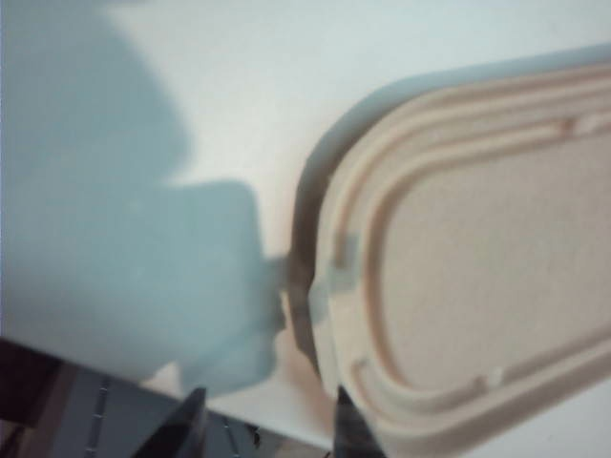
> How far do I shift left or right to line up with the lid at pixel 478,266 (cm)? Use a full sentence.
Taken left-right from the claw, the lid at pixel 478,266 is located 7cm right.
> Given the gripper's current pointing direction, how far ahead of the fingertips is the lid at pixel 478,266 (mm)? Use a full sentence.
Only counting the approach direction, the lid at pixel 478,266 is forward of the fingertip plane by 65mm.
